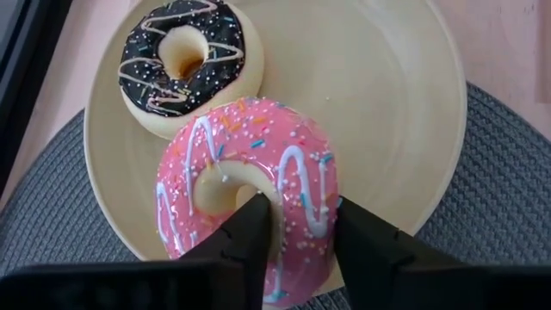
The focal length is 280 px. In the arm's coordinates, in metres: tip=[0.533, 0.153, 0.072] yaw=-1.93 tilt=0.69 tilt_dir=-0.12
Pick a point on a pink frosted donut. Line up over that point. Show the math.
Pink frosted donut: pixel (253, 145)
Spot straight below the gripper: (303, 206)
Error right in the picture ≈ -0.014 m
Error up in the picture ≈ 0.017 m
Picture right, in the arm's axes = (cos(yaw), sin(yaw)) = (cos(-1.93), sin(-1.93)) = (-0.352, -0.936)
Picture up, in the arm's axes = (-sin(yaw), cos(yaw)) = (0.936, -0.352)
Move = error right * picture right + error up * picture up = -0.014 * (-0.352, -0.936) + 0.017 * (0.936, -0.352) = (0.021, 0.007) m
New position = tip + move = (0.533, 0.153) + (0.021, 0.007) = (0.554, 0.160) m
Length of the move = sqrt(0.021^2 + 0.007^2) = 0.022 m
Lined up to begin with (within 0.02 m)? 0.022 >= 0.02, so no
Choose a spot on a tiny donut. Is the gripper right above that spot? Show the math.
Tiny donut: pixel (194, 82)
Spot straight below the gripper: (303, 206)
Error right in the picture ≈ -0.054 m
Error up in the picture ≈ 0.064 m
Picture right, in the arm's axes = (cos(yaw), sin(yaw)) = (cos(-1.93), sin(-1.93)) = (-0.352, -0.936)
Picture up, in the arm's axes = (-sin(yaw), cos(yaw)) = (0.936, -0.352)
Move = error right * picture right + error up * picture up = -0.054 * (-0.352, -0.936) + 0.064 * (0.936, -0.352) = (0.079, 0.028) m
New position = tip + move = (0.533, 0.153) + (0.079, 0.028) = (0.612, 0.181) m
Length of the move = sqrt(0.079^2 + 0.028^2) = 0.084 m
Lined up (within 0.02 m)? 0.084 >= 0.02, so no
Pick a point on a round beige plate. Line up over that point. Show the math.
Round beige plate: pixel (364, 71)
Spot straight below the gripper: (303, 206)
Error right in the picture ≈ 0.032 m
Error up in the picture ≈ 0.076 m
Picture right, in the arm's axes = (cos(yaw), sin(yaw)) = (cos(-1.93), sin(-1.93)) = (-0.352, -0.936)
Picture up, in the arm's axes = (-sin(yaw), cos(yaw)) = (0.936, -0.352)
Move = error right * picture right + error up * picture up = 0.032 * (-0.352, -0.936) + 0.076 * (0.936, -0.352) = (0.060, -0.057) m
New position = tip + move = (0.533, 0.153) + (0.060, -0.057) = (0.593, 0.096) m
Length of the move = sqrt(0.060^2 + (-0.057)^2) = 0.083 m
Lined up to begin with (within 0.02 m)? 0.083 >= 0.02, so no
